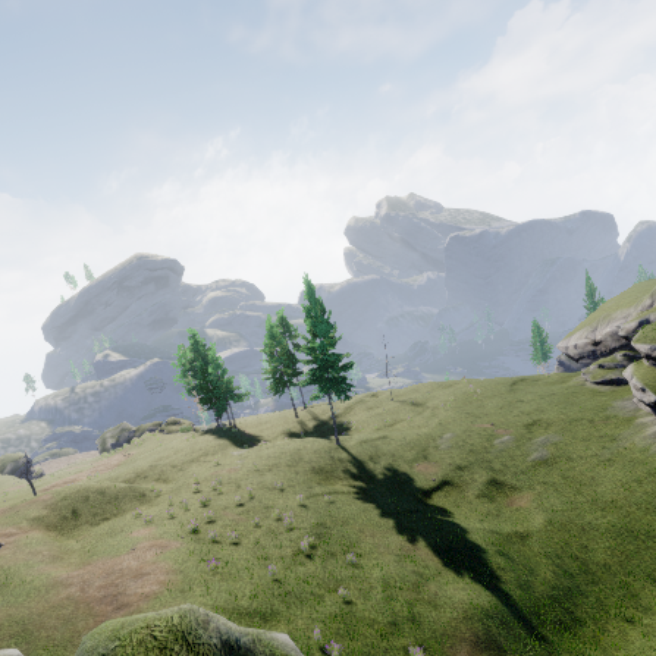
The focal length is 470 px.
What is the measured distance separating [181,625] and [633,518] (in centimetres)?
3038

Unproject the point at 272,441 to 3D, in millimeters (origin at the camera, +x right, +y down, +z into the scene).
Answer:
(-6344, 13042, 51601)

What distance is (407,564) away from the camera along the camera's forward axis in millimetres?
23908

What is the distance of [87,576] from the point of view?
2223 cm

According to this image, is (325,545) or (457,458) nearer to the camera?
(325,545)

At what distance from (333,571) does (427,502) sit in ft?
36.5

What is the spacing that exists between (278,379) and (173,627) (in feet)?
177

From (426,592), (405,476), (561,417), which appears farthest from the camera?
(561,417)

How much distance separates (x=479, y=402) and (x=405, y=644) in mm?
31843

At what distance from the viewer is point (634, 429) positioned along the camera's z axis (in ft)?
109

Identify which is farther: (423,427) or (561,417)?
(423,427)

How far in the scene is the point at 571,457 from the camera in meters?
32.9

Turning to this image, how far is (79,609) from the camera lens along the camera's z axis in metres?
19.4

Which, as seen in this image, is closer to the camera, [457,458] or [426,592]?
[426,592]

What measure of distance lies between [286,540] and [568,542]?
15937 millimetres

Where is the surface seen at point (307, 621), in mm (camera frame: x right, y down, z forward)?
(-864, 12404, 18353)

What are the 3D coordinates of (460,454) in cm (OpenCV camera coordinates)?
(1046, 1026, 3681)

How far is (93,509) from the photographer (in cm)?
3279

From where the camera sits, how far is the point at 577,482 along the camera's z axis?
30.3 m

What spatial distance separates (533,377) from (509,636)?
36.8 metres

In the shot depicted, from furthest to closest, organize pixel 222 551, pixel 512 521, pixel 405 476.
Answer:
pixel 405 476 → pixel 512 521 → pixel 222 551

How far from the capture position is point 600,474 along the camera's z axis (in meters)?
30.1

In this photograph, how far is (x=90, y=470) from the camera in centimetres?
5585
